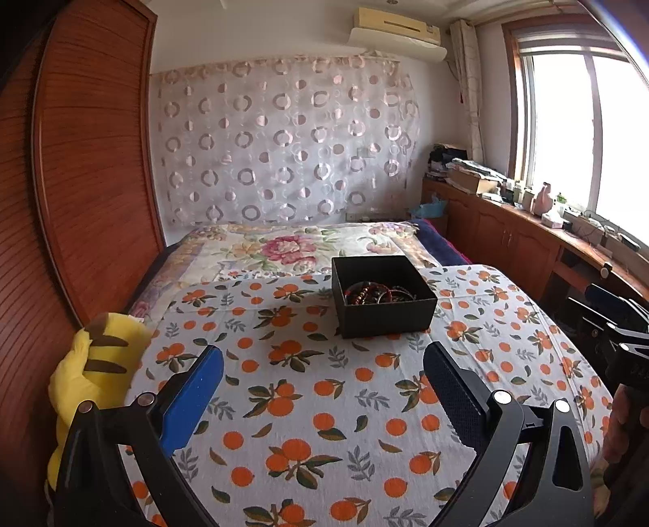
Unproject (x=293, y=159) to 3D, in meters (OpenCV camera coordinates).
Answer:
(-0.259, -0.973, 1.912)

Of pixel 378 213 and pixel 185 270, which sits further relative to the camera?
pixel 378 213

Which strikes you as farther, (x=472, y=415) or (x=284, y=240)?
(x=284, y=240)

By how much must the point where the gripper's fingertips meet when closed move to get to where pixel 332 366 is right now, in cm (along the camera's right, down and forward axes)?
(1.1, 7.3, 15.4)

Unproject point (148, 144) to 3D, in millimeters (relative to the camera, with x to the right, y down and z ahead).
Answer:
(-886, -661, 898)

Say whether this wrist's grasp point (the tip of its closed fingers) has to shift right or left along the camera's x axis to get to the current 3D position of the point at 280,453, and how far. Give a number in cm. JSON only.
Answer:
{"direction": "left", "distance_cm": 4.1}

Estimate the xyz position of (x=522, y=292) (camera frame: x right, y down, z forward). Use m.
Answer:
(0.414, 0.036, 0.400)

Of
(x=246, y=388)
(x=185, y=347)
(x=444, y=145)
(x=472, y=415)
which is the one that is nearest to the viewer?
(x=472, y=415)

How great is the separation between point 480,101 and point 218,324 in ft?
8.168

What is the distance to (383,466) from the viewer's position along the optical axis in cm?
17.4

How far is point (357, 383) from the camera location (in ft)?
0.859

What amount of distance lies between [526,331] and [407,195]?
211.4cm

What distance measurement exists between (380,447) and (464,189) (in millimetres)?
1957

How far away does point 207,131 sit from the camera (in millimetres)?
1650

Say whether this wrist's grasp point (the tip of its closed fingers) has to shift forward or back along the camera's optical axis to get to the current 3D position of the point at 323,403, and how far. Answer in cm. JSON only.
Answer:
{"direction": "forward", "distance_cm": 10.9}

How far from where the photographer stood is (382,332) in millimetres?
323

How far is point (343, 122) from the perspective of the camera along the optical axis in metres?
1.806

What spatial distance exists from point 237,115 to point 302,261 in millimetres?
1481

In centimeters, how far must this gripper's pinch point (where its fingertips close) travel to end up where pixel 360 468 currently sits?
15.0

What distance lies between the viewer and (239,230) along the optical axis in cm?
137.1

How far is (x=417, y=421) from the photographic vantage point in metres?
0.214

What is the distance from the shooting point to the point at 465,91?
4.881ft

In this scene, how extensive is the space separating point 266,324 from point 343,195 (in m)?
1.972

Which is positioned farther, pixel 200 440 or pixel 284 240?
pixel 284 240

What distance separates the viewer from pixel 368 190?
2.123 metres

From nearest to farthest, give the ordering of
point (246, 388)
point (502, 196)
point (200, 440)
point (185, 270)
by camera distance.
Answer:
point (200, 440) → point (246, 388) → point (185, 270) → point (502, 196)

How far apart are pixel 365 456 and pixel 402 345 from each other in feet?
0.524
